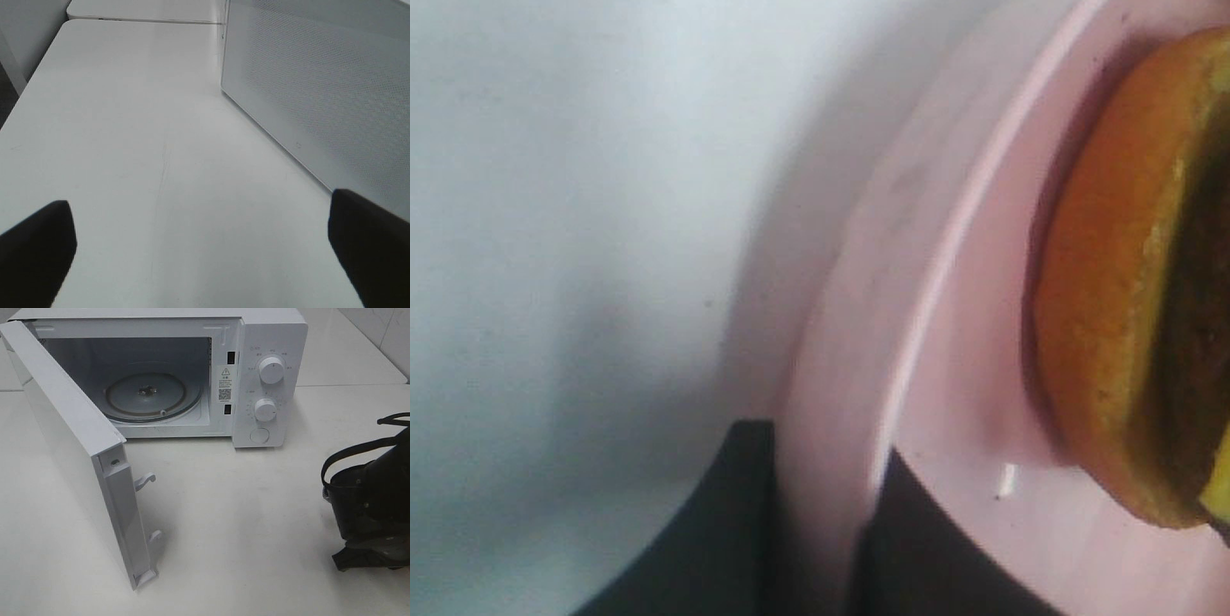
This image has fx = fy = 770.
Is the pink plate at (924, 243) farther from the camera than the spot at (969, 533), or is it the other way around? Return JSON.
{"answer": "spot at (969, 533)"}

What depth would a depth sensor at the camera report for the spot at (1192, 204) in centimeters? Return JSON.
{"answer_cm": 13.0}

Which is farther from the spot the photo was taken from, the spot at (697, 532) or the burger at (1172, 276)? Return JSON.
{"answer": "burger at (1172, 276)"}

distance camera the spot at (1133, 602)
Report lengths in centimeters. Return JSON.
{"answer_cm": 17.4}

